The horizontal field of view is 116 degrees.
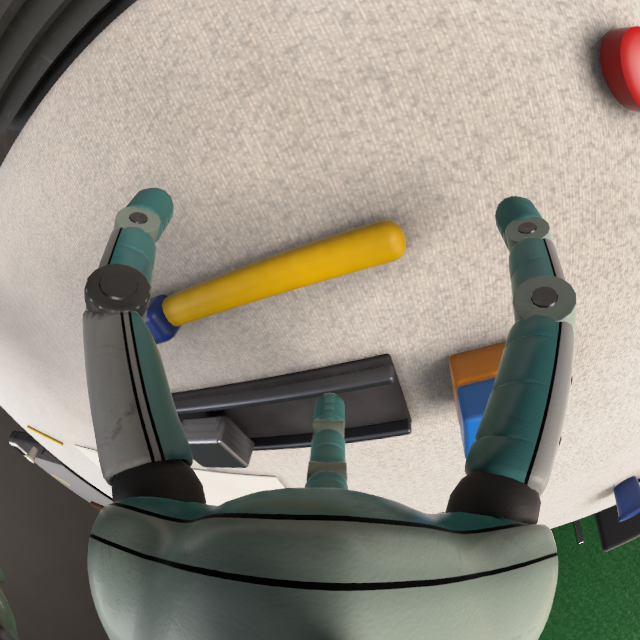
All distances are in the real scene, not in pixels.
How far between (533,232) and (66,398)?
21.52 inches

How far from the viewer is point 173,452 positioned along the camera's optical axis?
0.051 m

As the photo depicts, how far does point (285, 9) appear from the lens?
97 mm

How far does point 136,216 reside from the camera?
0.088 meters

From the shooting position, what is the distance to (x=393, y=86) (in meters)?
0.118

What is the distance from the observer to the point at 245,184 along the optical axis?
158 millimetres

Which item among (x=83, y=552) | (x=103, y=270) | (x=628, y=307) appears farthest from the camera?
(x=83, y=552)

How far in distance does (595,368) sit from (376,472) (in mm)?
264

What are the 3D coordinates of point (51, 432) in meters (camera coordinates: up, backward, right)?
(-0.252, -0.493, -0.600)

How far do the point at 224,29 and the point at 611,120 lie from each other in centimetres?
21.5

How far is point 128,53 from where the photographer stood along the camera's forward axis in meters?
0.108

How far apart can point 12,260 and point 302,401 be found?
329 millimetres

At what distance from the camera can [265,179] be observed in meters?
0.155

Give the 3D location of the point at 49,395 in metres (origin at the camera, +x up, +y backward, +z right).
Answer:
(-0.122, -0.369, -0.439)

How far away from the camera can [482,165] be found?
135mm

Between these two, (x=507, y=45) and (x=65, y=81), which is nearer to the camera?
(x=507, y=45)

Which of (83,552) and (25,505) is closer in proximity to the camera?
(25,505)

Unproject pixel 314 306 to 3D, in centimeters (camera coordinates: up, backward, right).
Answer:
(0.9, -20.3, -0.4)

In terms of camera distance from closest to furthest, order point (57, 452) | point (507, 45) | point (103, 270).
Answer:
1. point (103, 270)
2. point (507, 45)
3. point (57, 452)

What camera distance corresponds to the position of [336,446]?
0.481 feet

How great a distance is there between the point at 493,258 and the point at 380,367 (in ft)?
0.349

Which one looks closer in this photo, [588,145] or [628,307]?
[588,145]

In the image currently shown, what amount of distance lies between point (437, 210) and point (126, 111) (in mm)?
188
